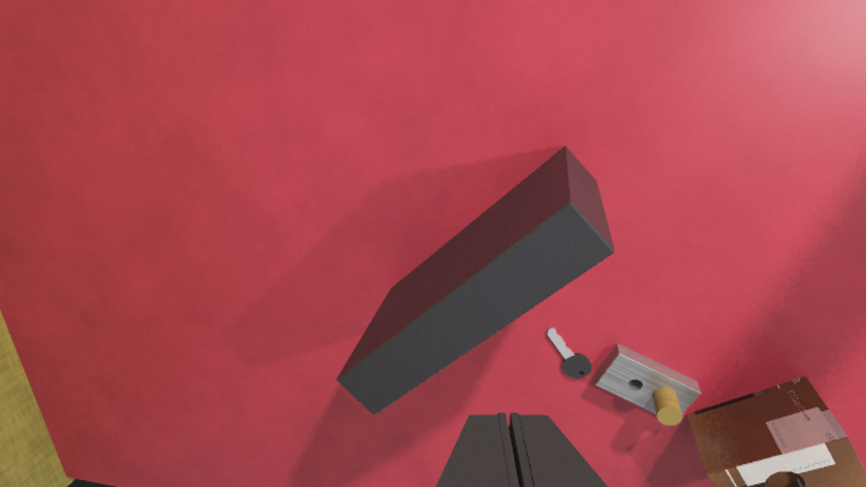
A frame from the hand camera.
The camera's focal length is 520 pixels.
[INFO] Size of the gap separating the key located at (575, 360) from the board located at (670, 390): 5 mm
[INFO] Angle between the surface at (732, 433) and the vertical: 0°
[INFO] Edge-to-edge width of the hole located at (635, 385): 10 mm
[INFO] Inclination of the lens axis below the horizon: 64°
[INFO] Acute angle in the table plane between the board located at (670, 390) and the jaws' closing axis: 23°
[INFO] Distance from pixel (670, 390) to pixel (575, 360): 67 mm
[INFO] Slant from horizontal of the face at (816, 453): 1°
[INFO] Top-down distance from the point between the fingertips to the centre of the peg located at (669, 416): 202 mm
